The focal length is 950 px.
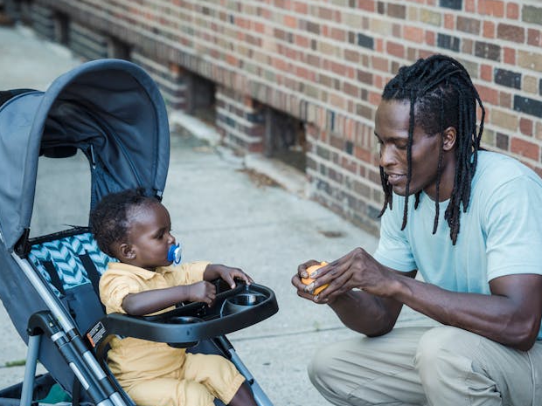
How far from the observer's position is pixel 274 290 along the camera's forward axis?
497cm

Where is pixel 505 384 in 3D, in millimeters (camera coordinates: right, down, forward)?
(682, 529, 2771)

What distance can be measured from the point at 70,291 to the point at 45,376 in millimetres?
351

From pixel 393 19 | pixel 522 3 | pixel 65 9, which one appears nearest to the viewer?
pixel 522 3

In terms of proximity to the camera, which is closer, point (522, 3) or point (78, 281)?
point (78, 281)

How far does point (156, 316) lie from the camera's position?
288cm

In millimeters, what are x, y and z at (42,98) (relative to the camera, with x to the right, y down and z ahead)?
(-735, -337, 3077)

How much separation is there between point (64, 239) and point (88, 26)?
8.01m

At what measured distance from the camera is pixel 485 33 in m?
4.57

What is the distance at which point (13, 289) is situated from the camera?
3.24m

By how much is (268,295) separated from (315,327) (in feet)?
5.27

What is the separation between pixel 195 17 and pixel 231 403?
5.27 m

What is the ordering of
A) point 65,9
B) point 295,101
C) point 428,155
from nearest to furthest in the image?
point 428,155 → point 295,101 → point 65,9

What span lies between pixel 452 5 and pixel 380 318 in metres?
2.20

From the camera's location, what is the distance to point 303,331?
178 inches

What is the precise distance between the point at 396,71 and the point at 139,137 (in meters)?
2.08

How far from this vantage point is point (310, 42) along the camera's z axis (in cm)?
612

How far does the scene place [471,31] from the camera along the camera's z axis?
4.67 m

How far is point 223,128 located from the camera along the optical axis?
778cm

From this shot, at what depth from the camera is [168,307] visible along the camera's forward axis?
3.00 m

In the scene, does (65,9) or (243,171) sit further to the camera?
(65,9)

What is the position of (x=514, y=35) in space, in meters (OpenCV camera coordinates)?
(1.12, -0.77, 4.38)

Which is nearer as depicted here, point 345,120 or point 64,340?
point 64,340
